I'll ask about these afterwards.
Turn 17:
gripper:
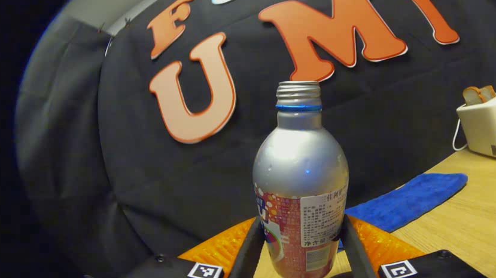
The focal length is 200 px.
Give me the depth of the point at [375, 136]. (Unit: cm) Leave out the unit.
38.7
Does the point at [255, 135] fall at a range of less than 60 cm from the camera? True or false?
true
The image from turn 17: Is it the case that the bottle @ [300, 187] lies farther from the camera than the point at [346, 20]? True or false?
false
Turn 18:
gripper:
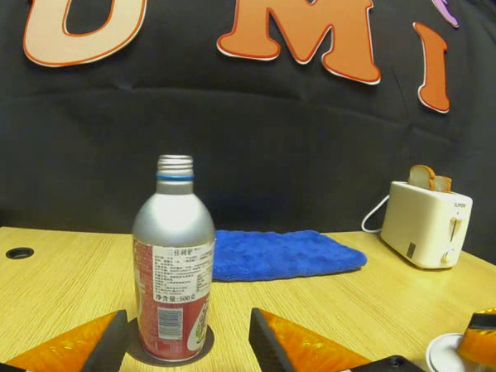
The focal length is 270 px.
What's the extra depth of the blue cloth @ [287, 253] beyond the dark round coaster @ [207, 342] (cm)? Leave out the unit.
23.7
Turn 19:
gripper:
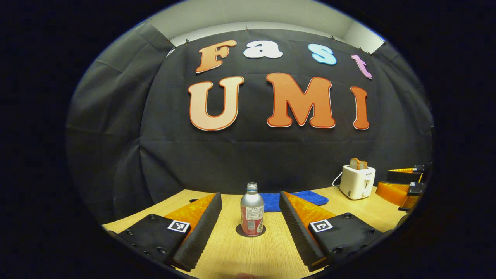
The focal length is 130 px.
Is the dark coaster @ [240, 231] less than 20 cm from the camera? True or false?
false
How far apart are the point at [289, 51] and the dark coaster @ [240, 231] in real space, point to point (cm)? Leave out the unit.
101.3
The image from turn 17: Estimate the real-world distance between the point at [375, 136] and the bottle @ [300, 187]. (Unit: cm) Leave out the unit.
41.0
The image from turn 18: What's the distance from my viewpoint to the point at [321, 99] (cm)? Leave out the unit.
52.9
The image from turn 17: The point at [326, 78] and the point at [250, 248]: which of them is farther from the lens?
point at [326, 78]
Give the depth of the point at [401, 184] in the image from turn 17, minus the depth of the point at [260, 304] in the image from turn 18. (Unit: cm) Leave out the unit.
5.2
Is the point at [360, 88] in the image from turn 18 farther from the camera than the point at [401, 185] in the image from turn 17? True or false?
true
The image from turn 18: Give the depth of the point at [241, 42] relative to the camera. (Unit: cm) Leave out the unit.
43.9
